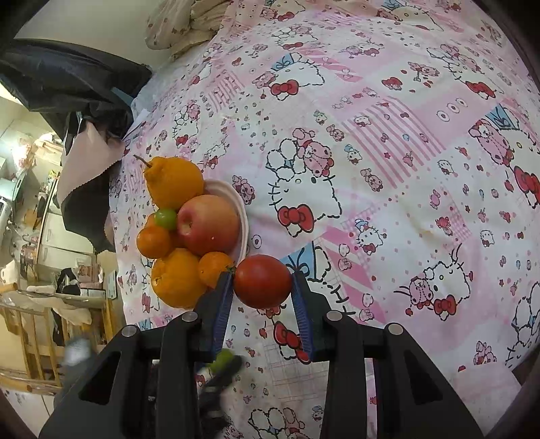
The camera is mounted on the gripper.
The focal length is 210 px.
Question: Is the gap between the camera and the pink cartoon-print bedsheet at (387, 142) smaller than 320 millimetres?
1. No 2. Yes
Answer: 2.

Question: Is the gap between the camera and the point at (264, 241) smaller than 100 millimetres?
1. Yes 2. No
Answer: 2.

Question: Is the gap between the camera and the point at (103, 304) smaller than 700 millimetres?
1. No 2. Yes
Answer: 1.

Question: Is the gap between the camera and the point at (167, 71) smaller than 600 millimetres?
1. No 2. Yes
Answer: 1.

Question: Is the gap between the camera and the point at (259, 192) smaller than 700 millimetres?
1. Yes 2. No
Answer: 1.

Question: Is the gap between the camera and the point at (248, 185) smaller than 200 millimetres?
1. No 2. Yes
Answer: 1.

